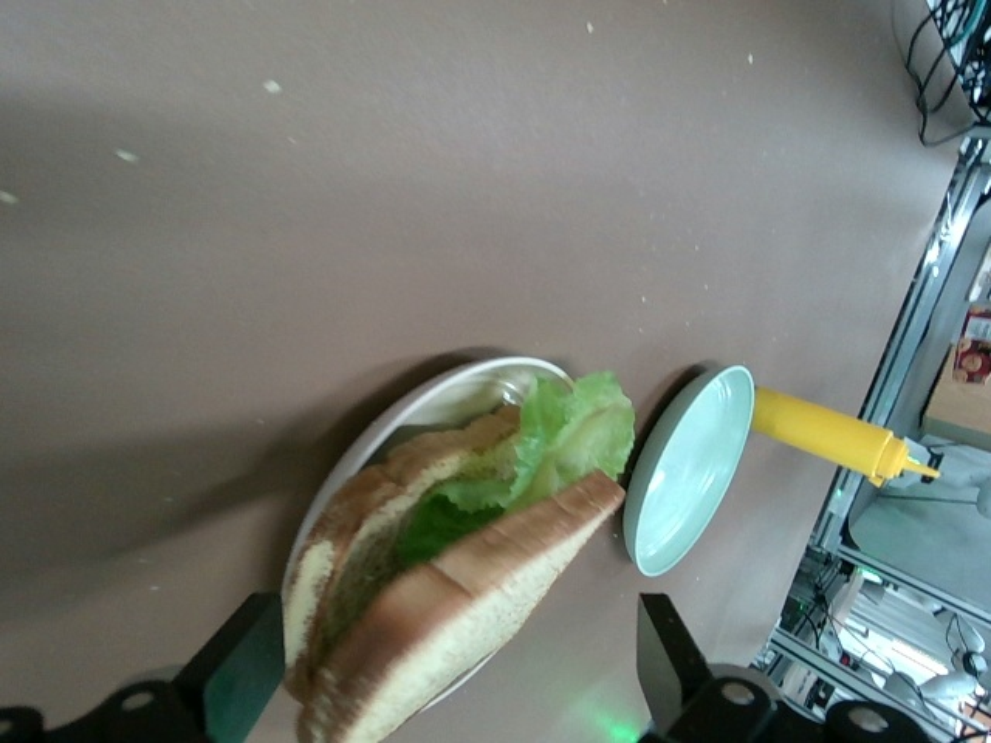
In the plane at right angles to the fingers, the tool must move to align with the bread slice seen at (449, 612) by 0.6 cm to the left and 1.6 cm down.
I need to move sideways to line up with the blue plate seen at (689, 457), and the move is 18.7 cm to the right.
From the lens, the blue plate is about 56.0 cm away.
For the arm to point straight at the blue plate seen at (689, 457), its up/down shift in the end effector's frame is 4.7 cm down.
